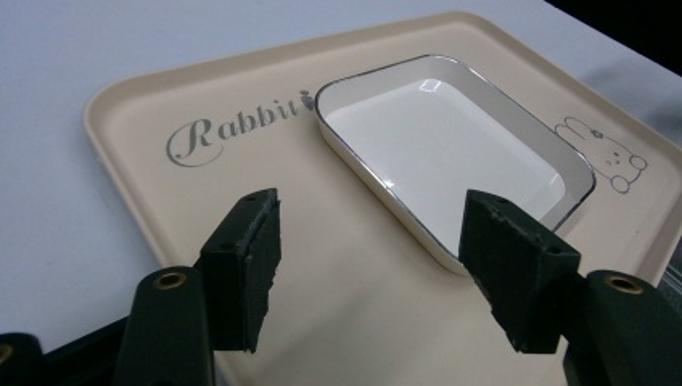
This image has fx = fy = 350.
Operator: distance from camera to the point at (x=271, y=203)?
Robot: about 9.3 cm
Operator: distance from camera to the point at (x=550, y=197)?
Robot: about 23.7 cm
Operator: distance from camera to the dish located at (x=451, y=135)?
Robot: about 25.5 cm
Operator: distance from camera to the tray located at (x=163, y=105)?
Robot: about 21.0 cm
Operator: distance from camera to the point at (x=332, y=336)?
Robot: about 15.2 cm
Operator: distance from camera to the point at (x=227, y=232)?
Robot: about 7.7 cm
